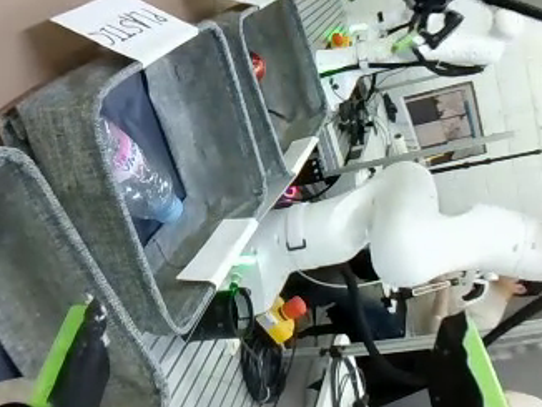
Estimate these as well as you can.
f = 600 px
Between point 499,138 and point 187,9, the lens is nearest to point 187,9.
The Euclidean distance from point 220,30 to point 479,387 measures 24 inches.
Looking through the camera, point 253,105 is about 29 inches away.
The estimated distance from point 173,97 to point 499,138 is 124 inches.
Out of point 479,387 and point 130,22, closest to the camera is point 479,387.
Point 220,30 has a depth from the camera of 26 inches.
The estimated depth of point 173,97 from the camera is 27 inches.
